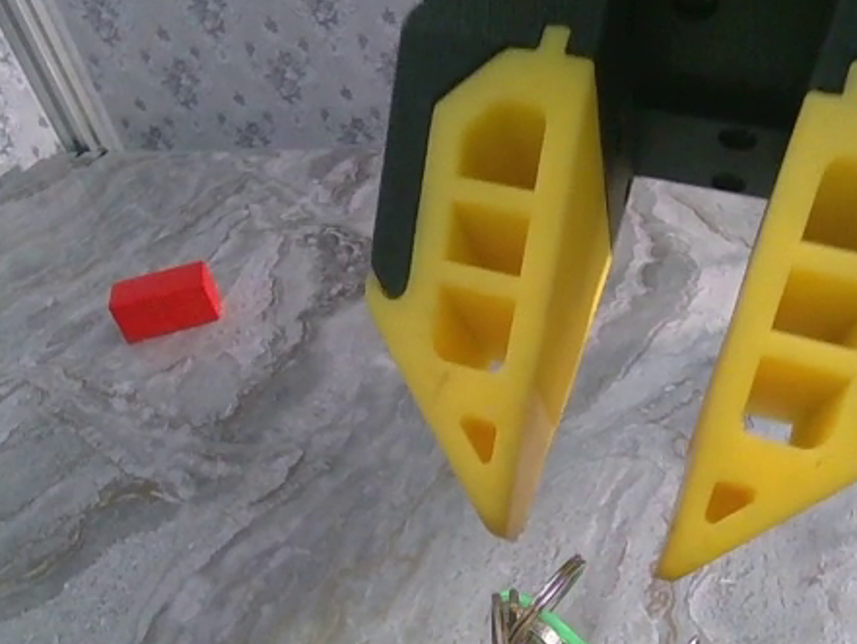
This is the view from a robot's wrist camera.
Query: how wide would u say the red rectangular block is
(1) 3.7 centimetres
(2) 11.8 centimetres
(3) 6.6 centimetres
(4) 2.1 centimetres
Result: 1
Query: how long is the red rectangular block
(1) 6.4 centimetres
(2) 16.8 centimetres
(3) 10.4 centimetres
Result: 1
